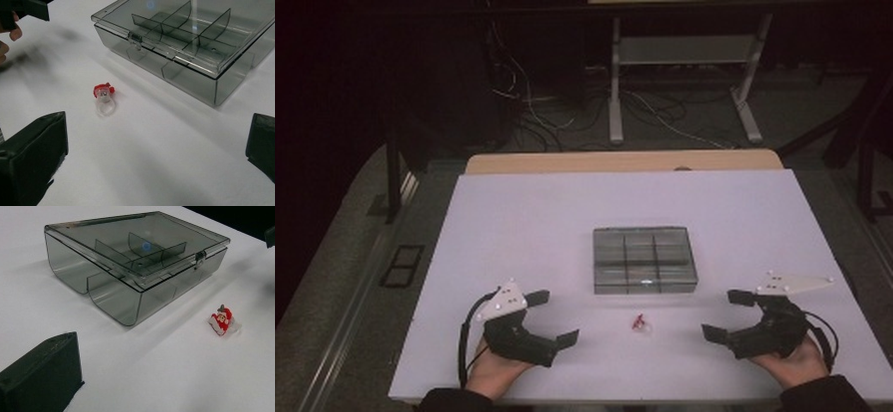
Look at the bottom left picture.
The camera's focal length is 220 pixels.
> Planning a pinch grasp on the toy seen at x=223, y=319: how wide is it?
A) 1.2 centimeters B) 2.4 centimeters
B
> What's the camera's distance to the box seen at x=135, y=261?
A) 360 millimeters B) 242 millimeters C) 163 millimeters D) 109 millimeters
B
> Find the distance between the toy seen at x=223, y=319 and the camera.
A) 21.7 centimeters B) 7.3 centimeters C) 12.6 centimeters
A
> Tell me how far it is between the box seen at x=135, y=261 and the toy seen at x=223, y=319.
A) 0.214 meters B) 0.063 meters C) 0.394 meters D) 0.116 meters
D
